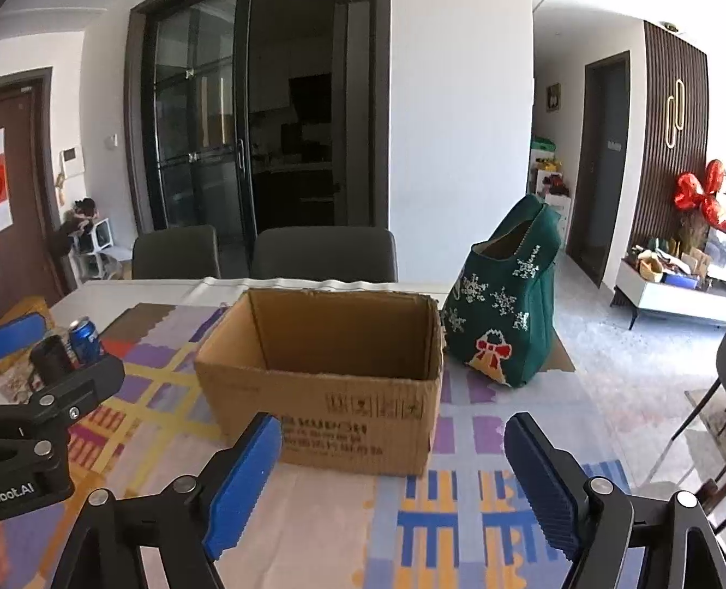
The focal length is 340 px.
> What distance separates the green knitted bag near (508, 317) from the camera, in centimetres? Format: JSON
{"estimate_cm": 40.6}
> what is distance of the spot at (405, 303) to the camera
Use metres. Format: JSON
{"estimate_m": 0.385}
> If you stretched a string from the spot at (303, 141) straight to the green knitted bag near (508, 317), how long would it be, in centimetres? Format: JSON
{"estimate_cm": 355.8}
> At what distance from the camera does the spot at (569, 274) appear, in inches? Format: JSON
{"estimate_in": 103.8}
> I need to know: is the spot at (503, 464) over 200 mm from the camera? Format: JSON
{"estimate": true}
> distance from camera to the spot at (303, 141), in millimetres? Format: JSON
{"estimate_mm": 3403}
